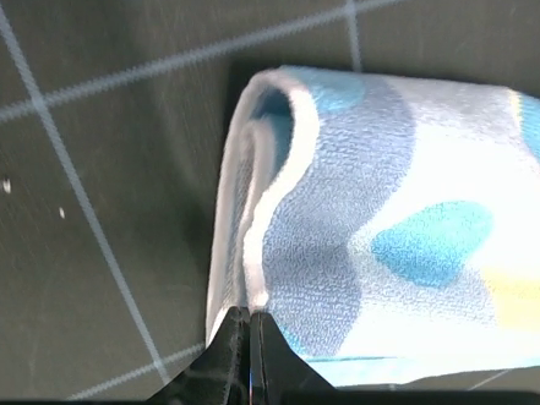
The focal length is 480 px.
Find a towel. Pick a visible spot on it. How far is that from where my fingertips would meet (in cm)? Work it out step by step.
Where the fingertips would meet: at (249, 322), depth ≈ 14.9 cm
Towel: at (421, 226), depth ≈ 17.4 cm
Ahead = object depth - fingertip depth = 17.4 - 14.9 = 2.5 cm
Right of the fingertips ≈ 6.2 cm
Down from the fingertips ≈ -3.1 cm
Distance = √(ahead² + right² + down²) = √(2.5² + 6.2² + (-3.1)²) = 7.4 cm
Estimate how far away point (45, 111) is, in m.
0.143
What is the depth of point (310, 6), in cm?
15.5
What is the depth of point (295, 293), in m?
0.158
